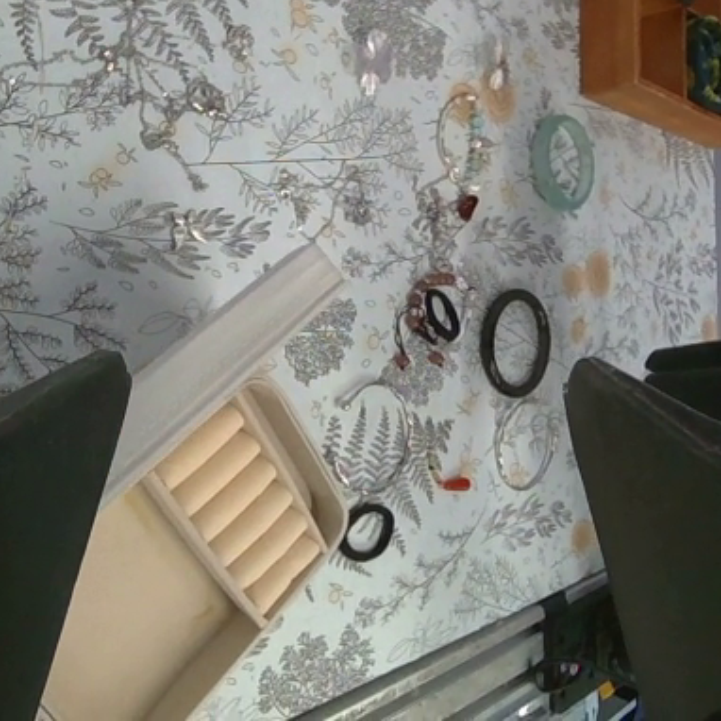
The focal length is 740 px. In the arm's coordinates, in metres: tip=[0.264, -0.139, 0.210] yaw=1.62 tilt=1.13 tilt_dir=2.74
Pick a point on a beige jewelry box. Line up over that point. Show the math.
Beige jewelry box: pixel (223, 512)
Spot straight below the gripper: (5, 351)
Offset right in the image ≈ 0.090 m
Offset up in the image ≈ -0.075 m
Image right, in the arm's axes = (cos(yaw), sin(yaw)) = (cos(1.62), sin(1.62)) = (-0.049, 0.999)
Image up, in the arm's axes = (-sin(yaw), cos(yaw)) = (-0.999, -0.049)
Move = offset right · image right + offset up · image up = 0.090 · (-0.049, 0.999) + (-0.075) · (-0.999, -0.049) = (0.071, 0.094) m
New position = tip + move = (0.264, -0.139) + (0.071, 0.094) = (0.335, -0.045) m
Distance to move = √(0.071² + 0.094²) = 0.118 m
Already lined up (within 0.02 m)? 0.118 ≥ 0.02, so no
